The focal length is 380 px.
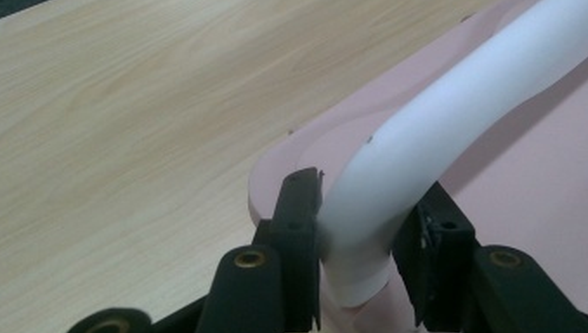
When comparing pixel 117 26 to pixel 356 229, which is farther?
pixel 117 26

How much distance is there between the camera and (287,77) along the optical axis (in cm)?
35.6

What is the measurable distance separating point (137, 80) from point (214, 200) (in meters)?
0.131

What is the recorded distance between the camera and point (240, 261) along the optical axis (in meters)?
0.071

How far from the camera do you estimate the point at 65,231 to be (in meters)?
0.300

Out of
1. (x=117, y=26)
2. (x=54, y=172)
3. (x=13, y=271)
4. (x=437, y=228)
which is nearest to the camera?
(x=437, y=228)

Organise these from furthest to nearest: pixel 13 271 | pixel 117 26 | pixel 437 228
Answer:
pixel 117 26 → pixel 13 271 → pixel 437 228

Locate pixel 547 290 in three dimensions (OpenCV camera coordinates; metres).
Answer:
(0.042, 0.020, 0.058)

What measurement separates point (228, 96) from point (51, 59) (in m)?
0.157

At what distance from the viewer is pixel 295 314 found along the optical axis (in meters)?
0.076

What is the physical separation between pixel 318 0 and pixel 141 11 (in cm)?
17.1

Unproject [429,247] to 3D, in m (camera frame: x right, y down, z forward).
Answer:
(0.027, 0.016, 0.073)

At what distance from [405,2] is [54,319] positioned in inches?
16.58

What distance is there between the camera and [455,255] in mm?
71

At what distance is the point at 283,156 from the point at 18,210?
0.242 meters

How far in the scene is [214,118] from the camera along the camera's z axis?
1.110 feet

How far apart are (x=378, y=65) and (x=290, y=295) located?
0.328 m

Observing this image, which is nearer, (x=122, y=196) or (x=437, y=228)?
(x=437, y=228)

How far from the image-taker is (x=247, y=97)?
0.347 m

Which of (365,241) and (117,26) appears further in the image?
(117,26)

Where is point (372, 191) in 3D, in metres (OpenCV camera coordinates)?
(0.017, 0.005, 0.079)

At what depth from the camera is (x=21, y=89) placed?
1.104ft

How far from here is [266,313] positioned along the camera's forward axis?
58mm
